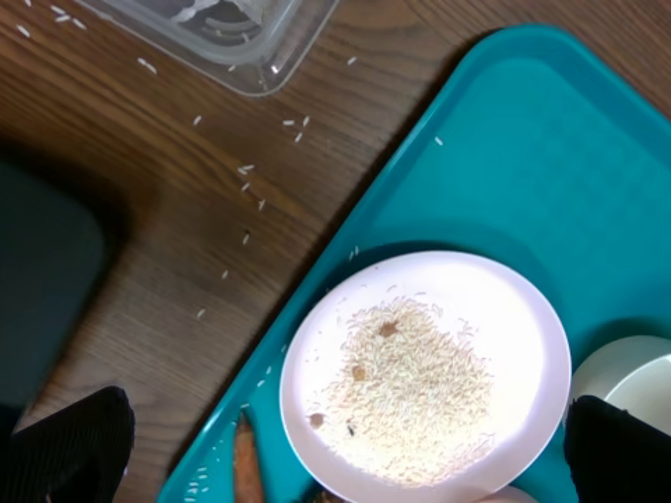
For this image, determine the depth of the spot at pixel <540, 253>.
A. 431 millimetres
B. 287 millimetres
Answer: B
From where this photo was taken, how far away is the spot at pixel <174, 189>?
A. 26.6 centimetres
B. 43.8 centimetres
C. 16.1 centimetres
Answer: A
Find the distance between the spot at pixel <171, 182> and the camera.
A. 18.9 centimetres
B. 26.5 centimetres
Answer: B
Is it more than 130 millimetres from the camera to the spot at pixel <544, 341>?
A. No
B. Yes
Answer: B
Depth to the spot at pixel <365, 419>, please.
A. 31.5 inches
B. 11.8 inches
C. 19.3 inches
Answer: B
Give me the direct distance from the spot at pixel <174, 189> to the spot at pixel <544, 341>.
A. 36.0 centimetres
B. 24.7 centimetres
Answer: B
